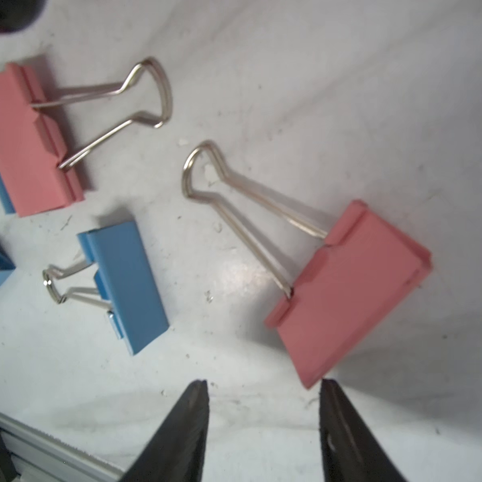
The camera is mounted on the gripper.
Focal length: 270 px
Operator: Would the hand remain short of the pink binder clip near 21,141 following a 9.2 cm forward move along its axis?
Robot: nope
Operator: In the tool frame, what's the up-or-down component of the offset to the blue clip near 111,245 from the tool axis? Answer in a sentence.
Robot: In the tool frame, the up-or-down offset from the tool line to the blue clip near 111,245 is 3.9 cm up.
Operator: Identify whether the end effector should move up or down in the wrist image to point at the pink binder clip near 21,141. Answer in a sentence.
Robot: To line up on the pink binder clip near 21,141, the camera view shows the gripper should go up.
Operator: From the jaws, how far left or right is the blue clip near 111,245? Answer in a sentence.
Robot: Relative to the jaws, the side-to-side position of the blue clip near 111,245 is 6.1 cm left.
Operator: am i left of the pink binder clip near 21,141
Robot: nope
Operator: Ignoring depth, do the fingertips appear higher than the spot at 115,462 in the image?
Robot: Yep.
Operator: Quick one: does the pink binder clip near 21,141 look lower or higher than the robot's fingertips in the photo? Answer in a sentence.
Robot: The pink binder clip near 21,141 is higher in the photo.
